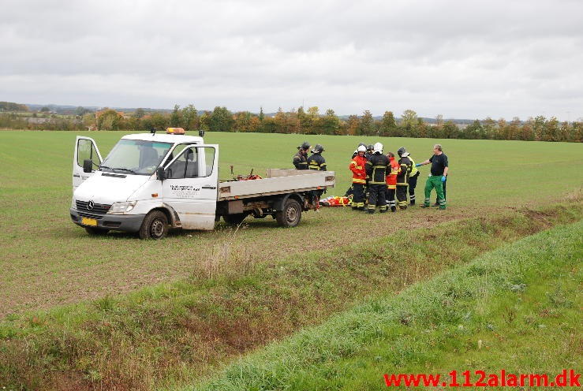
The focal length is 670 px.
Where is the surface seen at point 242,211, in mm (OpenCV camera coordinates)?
(-1168, 386, 15906)

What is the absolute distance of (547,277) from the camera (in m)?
10.8

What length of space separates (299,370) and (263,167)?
1521 inches

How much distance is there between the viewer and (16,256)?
11891mm

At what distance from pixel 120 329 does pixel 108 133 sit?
240 feet

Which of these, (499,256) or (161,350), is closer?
(161,350)

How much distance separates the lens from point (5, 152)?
1987 inches

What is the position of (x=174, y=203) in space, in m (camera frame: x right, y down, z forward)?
(-2.57, 0.18, 14.64)

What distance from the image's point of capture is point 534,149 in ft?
258

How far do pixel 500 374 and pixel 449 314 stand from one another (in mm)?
2086

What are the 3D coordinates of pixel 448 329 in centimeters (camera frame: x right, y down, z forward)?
(187, 160, 794)

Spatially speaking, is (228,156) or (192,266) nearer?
(192,266)

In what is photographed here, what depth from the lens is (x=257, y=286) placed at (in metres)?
10.3

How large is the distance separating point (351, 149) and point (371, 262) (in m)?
55.9

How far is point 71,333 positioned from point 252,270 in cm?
351

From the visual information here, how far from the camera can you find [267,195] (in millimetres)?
16312

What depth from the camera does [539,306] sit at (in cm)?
909

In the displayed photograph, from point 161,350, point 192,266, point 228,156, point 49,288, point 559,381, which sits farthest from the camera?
point 228,156

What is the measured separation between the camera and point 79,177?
15.6m

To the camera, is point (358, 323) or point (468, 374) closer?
point (468, 374)

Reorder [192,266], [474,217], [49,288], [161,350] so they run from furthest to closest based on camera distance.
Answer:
[474,217]
[192,266]
[49,288]
[161,350]

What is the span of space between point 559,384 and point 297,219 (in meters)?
11.4

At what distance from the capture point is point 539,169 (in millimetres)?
48031
